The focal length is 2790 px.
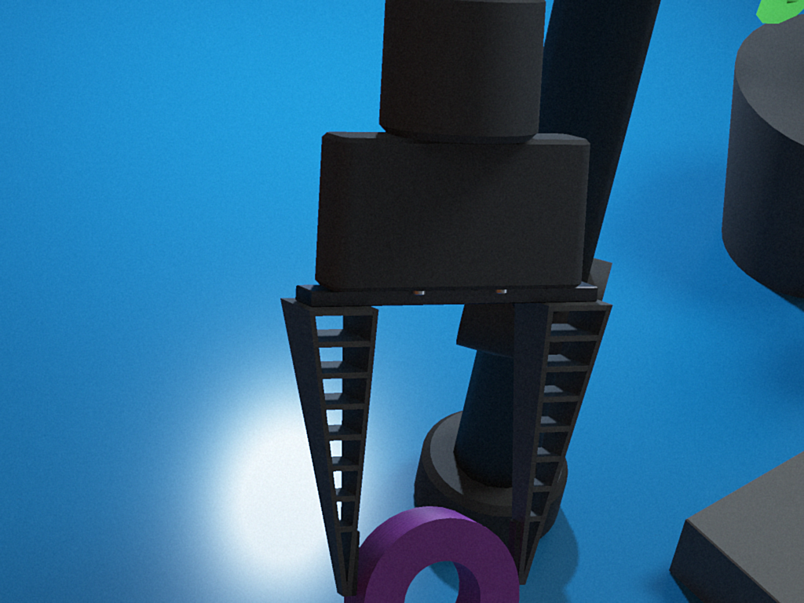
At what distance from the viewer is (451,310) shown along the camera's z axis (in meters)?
1.629

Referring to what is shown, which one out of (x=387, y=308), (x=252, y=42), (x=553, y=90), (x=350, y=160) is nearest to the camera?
(x=350, y=160)

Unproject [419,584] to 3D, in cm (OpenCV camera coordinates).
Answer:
(0.9, 14.9, 147.0)

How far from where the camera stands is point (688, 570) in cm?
149.0

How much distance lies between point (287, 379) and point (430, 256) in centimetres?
54.6

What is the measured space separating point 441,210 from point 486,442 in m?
0.447

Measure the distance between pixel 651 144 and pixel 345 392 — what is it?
757mm

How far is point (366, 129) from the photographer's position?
173.8 cm

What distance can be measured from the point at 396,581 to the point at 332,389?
20.54 inches

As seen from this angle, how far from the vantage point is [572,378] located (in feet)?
3.526

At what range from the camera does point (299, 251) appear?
164.7 centimetres

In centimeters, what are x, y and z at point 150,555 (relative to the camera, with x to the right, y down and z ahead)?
(-13.1, 13.2, 145.7)

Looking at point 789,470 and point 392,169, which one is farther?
point 789,470

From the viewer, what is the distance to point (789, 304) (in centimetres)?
167.8

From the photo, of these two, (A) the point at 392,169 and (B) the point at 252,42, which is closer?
(A) the point at 392,169

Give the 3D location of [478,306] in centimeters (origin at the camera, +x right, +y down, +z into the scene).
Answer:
(3.8, 0.3, 139.5)

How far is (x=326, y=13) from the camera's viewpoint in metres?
1.819

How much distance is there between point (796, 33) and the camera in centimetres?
166.6

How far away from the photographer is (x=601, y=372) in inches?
63.36

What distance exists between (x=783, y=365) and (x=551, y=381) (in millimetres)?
250

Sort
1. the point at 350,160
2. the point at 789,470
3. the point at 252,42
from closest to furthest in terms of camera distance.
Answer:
the point at 350,160
the point at 789,470
the point at 252,42

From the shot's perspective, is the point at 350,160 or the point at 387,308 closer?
the point at 350,160

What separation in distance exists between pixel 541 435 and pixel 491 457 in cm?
2.8
